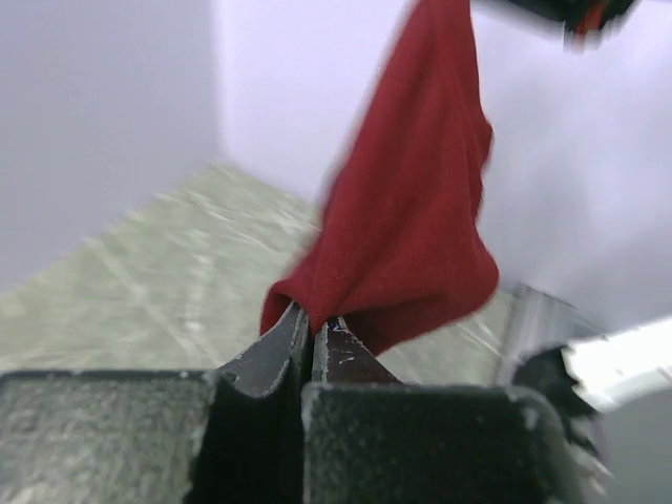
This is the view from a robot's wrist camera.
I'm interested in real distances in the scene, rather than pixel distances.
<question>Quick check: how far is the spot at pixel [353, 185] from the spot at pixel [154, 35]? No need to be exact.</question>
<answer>I'd say 68 centimeters.</answer>
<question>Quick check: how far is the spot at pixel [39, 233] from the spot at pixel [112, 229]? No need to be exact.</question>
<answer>I'd say 12 centimeters.</answer>
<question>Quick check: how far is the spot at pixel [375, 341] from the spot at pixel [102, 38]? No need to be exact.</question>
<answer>I'd say 65 centimeters.</answer>
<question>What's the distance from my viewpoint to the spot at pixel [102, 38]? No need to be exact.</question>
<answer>Close to 59 centimeters.</answer>
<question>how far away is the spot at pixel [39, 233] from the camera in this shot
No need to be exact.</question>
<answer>63 centimeters.</answer>
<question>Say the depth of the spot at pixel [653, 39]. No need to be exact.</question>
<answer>That's 49 centimeters.</answer>
